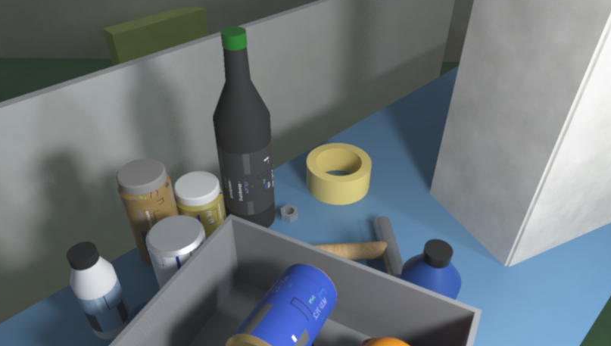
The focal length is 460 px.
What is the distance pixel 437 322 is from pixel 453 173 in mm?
281

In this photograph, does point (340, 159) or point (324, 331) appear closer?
point (324, 331)

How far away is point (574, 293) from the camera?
618 millimetres

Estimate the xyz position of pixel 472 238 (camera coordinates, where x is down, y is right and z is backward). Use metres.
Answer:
(0.100, 0.252, -0.696)

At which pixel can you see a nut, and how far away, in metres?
(289,210), 0.735 metres

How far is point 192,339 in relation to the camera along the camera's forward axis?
1.831 feet

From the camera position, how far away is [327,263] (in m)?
0.520

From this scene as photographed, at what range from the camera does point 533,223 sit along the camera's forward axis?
607 millimetres

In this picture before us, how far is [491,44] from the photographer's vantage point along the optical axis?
57.0 centimetres

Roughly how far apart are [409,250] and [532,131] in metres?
0.240

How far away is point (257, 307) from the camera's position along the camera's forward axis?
1.445 feet

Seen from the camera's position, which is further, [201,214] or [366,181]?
[366,181]

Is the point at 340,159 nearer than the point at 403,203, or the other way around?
the point at 403,203

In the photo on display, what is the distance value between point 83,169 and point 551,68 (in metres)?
0.854

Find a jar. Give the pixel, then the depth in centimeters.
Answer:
(145,198), 57.1 centimeters

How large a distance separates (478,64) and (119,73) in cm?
66.5

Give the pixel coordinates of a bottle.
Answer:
(98, 291)

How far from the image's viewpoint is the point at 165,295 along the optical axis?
1.565 ft

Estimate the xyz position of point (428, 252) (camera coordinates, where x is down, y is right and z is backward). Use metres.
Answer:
(0.083, 0.129, -0.481)

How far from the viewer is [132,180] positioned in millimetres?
568
